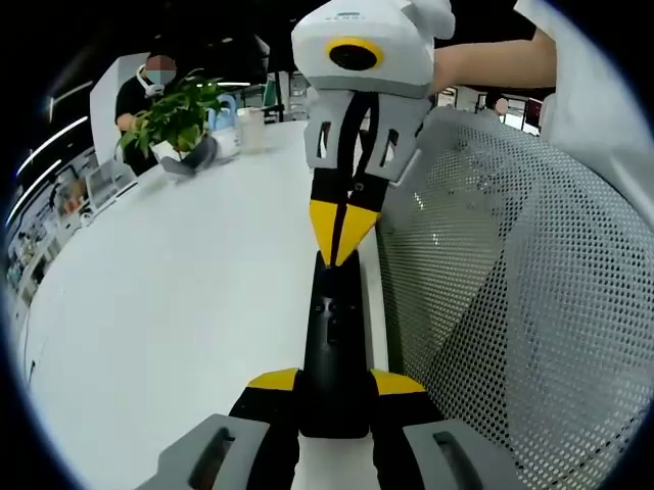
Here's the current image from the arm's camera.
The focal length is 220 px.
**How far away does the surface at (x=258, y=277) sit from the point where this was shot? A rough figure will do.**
It's roughly 7in from the lens.

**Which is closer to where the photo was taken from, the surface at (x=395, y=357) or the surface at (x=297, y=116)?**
The surface at (x=395, y=357) is in front.

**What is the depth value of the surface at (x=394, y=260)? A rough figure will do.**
It's 8in away.

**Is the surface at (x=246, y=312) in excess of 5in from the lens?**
Yes.

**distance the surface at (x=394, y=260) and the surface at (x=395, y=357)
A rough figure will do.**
Roughly 4in.

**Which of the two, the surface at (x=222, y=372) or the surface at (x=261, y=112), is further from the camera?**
It's the surface at (x=261, y=112).

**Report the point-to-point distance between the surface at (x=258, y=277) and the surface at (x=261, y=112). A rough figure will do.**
I'd say 21in.

